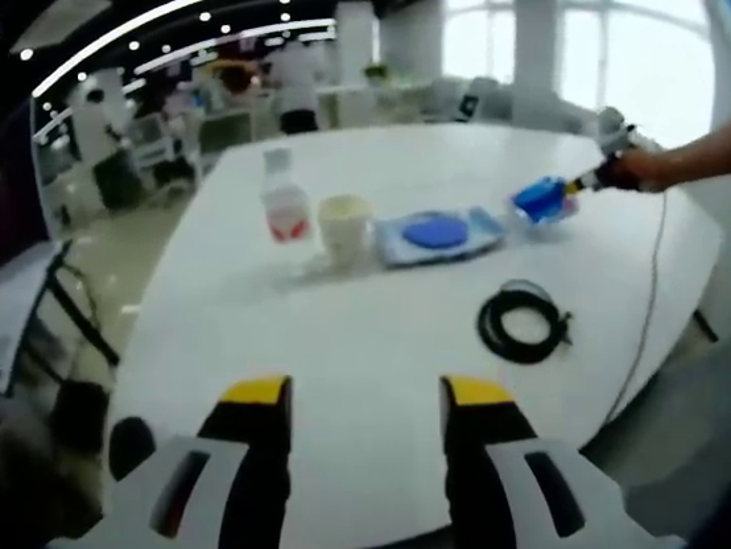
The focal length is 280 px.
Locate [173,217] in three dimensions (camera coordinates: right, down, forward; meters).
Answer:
(-1.858, -0.536, 2.220)

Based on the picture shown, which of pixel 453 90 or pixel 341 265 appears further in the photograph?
pixel 453 90

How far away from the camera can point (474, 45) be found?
2664mm

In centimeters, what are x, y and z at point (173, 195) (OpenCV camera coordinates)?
(-219.4, -87.4, 257.5)

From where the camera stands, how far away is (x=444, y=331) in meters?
0.30

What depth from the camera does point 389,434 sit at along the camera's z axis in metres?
0.22

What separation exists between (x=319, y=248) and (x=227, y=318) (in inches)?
6.85

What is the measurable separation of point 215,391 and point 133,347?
15.9cm

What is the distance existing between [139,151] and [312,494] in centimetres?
313.3

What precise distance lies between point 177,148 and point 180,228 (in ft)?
8.36

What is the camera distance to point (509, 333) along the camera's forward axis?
290mm

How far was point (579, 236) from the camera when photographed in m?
0.43

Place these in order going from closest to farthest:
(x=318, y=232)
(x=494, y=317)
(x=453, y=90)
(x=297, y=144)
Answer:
(x=494, y=317) < (x=318, y=232) < (x=297, y=144) < (x=453, y=90)

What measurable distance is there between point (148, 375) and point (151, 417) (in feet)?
0.19

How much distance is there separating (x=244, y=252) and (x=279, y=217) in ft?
0.49

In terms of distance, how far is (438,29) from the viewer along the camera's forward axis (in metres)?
3.13

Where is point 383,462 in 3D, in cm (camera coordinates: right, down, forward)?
(1.5, 15.8, 19.8)

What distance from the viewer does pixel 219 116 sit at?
129.3cm

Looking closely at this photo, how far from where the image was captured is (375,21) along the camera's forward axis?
3957mm

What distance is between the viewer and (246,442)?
0.06 metres

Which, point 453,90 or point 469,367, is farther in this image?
point 453,90

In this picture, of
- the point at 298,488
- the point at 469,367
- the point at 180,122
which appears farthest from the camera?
the point at 180,122

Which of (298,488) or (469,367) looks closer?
(298,488)
